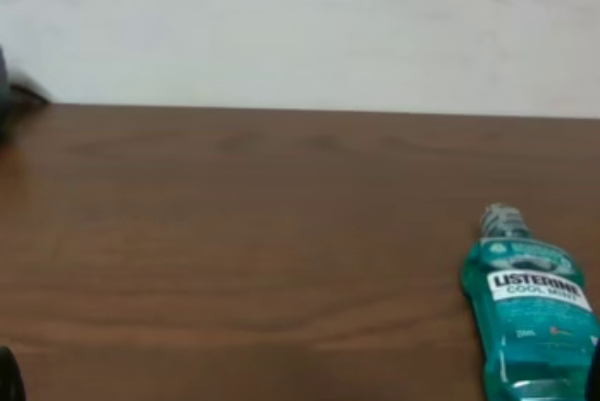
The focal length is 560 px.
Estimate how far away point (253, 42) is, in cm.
58.6
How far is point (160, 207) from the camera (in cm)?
44.1
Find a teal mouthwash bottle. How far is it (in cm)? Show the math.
Location: (523, 277)
Opposite edges: (480, 337), (591, 313)
Apparent size = √((591 - 480)² + (337 - 313)²) = 114 px
Real size ≈ 6.5 cm
Depth = focal length × real size / apparent size = 560 × 6.5 / 114 = 31.9 cm
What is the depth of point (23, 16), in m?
0.555
